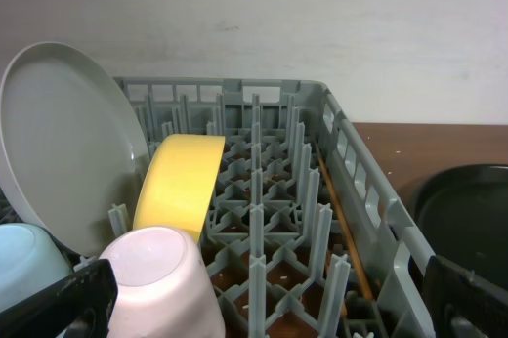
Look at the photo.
**Question:** how far do the fingers have to go forward to get to the plate at (68, 147)
Options: 9.0 centimetres | 19.0 centimetres | 13.1 centimetres
**Answer:** 19.0 centimetres

**Question:** Relative to my fingertips, how far to the side is the plate at (68, 147)?
Options: right 18.3 centimetres | left 18.3 centimetres
**Answer:** left 18.3 centimetres

